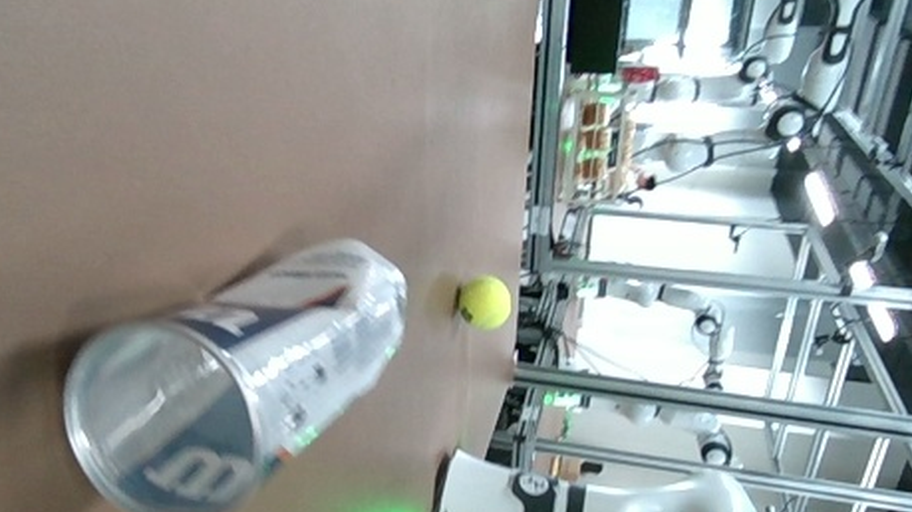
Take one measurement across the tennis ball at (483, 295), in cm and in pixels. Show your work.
True size ≈ 6.5 cm
Endpoints: (483, 276), (483, 328)
Size in pixels = 328 − 276 = 52 px
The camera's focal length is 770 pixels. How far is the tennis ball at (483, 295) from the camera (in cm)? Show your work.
Distance from the camera = focal length × true size / size in pixels = 770 × 6.5 / 52 = 96.2 cm
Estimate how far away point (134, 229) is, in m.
0.305
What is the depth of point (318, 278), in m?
0.360
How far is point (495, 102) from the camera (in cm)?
106.5
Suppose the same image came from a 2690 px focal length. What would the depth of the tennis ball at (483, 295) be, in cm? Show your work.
Distance from the camera = focal length × true size / size in pixels = 2690 × 6.5 / 52 = 336.2 cm
